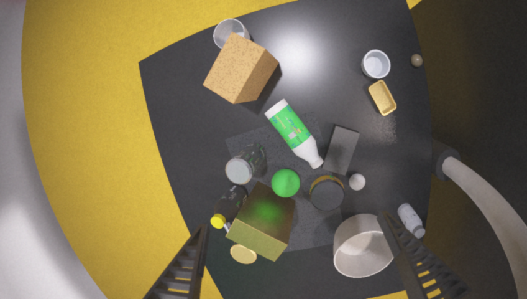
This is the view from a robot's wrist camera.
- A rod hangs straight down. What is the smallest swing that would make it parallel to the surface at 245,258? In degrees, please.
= 90
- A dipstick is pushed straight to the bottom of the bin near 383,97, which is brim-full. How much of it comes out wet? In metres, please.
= 0.014
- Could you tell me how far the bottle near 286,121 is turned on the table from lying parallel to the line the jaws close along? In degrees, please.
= 53
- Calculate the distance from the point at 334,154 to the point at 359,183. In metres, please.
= 0.090
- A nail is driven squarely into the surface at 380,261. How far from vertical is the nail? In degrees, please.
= 88
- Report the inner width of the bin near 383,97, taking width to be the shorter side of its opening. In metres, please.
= 0.036
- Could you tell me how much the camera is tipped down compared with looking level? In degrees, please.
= 70
